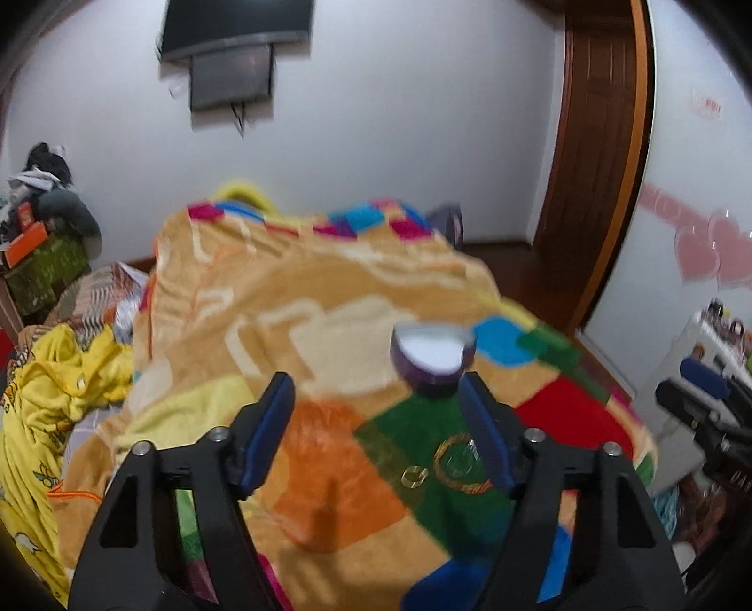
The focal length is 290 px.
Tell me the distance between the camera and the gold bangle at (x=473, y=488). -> About 194 millimetres
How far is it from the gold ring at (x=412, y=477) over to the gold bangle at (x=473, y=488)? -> About 53 millimetres
